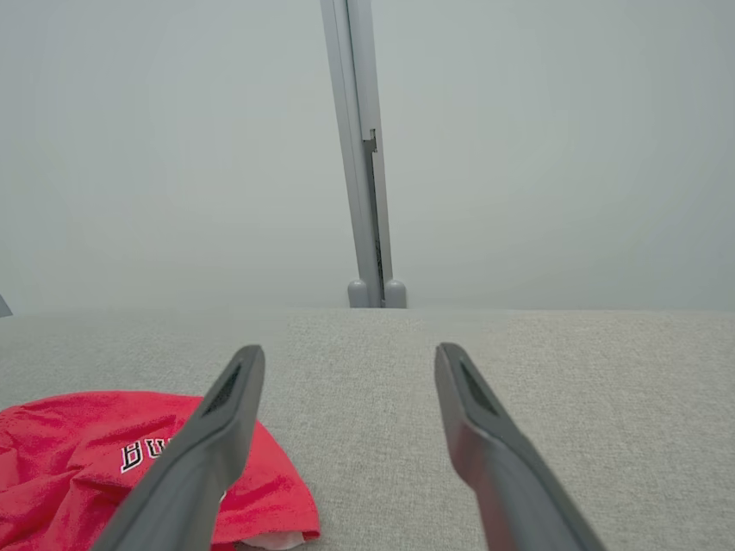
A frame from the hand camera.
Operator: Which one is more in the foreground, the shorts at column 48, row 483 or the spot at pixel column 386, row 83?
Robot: The nearer one is the shorts at column 48, row 483.
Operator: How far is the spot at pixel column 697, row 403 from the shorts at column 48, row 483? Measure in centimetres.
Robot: Around 40.8 centimetres, point to point.
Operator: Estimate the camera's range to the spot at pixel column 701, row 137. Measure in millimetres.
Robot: Somewhere near 609 millimetres.
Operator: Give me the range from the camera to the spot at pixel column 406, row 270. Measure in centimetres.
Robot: Estimated at 77.9 centimetres.
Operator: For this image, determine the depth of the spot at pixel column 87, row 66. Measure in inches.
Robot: The spot at pixel column 87, row 66 sits about 28.4 inches away.
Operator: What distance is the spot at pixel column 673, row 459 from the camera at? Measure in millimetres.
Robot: Estimated at 243 millimetres.
